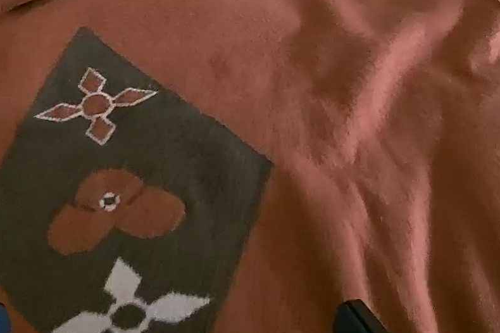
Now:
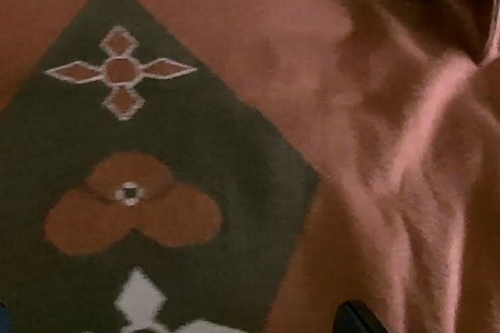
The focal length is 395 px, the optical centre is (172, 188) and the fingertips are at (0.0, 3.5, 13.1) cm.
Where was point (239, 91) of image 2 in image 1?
[196, 103]
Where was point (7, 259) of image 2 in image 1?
[20, 265]
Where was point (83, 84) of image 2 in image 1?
[67, 121]
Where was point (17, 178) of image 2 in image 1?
[23, 203]
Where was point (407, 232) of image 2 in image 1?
[364, 198]
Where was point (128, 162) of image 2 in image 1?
[106, 177]
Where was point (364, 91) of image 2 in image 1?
[313, 80]
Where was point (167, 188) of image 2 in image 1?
[139, 193]
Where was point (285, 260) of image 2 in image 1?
[244, 236]
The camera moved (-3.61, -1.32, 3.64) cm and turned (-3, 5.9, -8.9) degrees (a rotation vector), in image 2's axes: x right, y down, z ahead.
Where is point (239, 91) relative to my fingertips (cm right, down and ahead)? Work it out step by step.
Same point in image 1: (196, 103)
Lens distortion: small
Corrected for the turn = (196, 103) rotated by (3, -5.9, 8.9) degrees = (170, 83)
Disparity in x = 170 - 239 = -69 px
Pixels from centre = 170 - 172 = -2 px
Depth = (focal length * move right - pixels from centre * move ahead) / disparity = (395 * (-3.61) - (-2) * 3.64) / (-69) = (-1425.95 - (-7.28)) / (-69) = -1418.67 / (-69) = 20.6 cm
Right of the camera ~ 3.6 cm
Down from the camera ~ -5.2 cm
Offset = (right, down, depth) - fingertips = (3.6, -5.2, 20.6) - (0.0, 3.5, 13.1) = (3.6, -8.7, 7.5) cm
Between the fingers? no
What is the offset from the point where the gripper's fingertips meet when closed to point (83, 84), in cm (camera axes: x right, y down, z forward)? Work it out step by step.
Same point in image 1: (67, 121)
Lens distortion: small
Corrected for the turn = (67, 121) rotated by (3, -5.9, 8.9) degrees = (35, 78)
Disparity in x = 35 - 83 = -48 px
Pixels from centre = 35 - 172 = -137 px
Depth = (focal length * move right - pixels from centre * move ahead) / disparity = (395 * (-3.61) - (-137) * 3.64) / (-48) = (-1425.95 - (-498.68)) / (-48) = -927.27 / (-48) = 19.3 cm
Right of the camera ~ -4.6 cm
Down from the camera ~ -5.4 cm
Offset = (right, down, depth) - fingertips = (-4.6, -5.4, 19.3) - (0.0, 3.5, 13.1) = (-4.6, -8.9, 6.2) cm
Between the fingers? no
